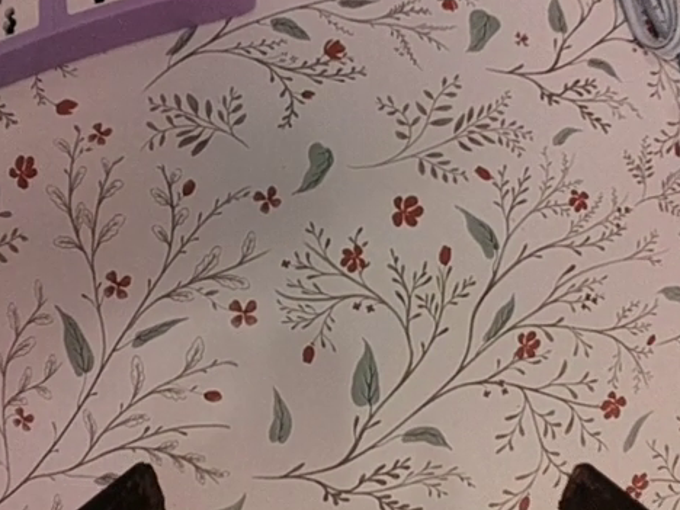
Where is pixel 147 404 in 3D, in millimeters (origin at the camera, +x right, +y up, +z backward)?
(-91, -71, -216)

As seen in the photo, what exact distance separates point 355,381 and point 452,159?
0.403ft

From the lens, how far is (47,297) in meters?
0.21

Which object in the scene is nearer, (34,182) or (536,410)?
(34,182)

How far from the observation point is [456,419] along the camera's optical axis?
23.7cm

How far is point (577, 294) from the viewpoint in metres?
0.25

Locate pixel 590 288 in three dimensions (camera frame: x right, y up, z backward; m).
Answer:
(0.142, -0.019, -0.256)

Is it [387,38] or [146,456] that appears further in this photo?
[387,38]

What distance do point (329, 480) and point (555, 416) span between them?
127 millimetres

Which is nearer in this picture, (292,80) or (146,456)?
(146,456)

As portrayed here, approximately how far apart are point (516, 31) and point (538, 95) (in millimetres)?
43

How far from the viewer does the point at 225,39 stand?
238mm

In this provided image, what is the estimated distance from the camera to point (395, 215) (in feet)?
0.80

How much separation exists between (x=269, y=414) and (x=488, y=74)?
0.21 metres

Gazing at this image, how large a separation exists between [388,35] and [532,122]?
0.10m

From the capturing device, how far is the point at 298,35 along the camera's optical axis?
24.4cm

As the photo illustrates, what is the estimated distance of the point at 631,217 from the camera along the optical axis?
26.5 cm

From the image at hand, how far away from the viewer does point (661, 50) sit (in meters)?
0.27

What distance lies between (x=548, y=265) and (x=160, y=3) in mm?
240

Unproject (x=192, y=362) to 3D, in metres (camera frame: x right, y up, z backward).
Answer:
(-0.069, -0.050, -0.221)

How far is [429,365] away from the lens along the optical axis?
0.24 metres
